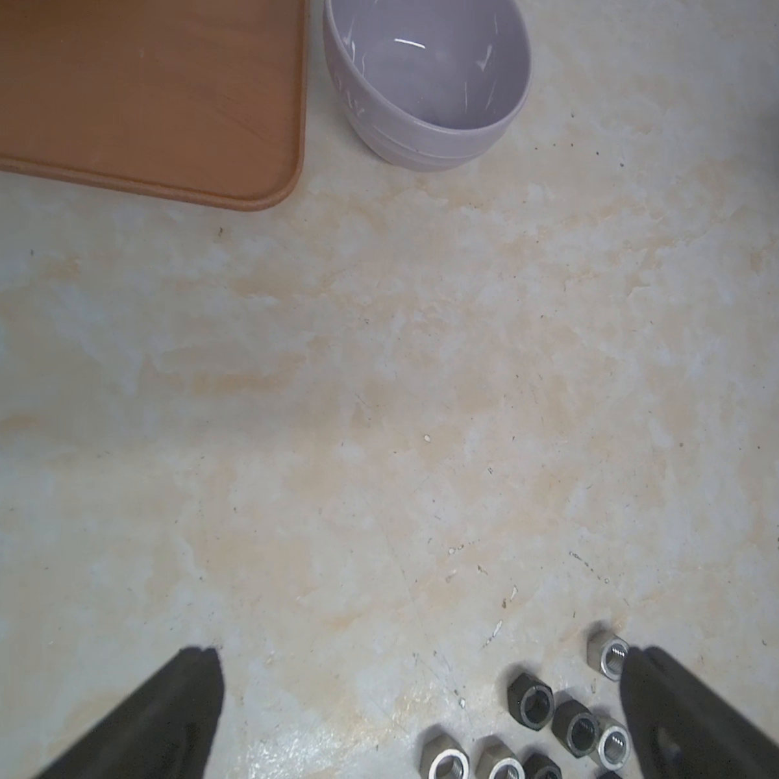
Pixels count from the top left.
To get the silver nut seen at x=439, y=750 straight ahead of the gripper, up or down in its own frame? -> down
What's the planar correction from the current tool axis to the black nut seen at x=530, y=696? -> right: 7.1cm, down: 16.7cm
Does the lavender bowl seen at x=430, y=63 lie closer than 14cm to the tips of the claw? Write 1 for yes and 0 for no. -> 0
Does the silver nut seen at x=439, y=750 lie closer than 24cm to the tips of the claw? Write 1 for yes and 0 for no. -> 1
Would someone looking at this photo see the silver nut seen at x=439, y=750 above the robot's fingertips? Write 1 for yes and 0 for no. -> 0
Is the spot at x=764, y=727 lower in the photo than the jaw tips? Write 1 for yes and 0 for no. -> 1
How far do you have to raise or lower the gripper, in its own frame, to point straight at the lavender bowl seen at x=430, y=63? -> up: 14.6cm
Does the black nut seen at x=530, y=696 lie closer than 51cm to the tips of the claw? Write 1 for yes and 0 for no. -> 1
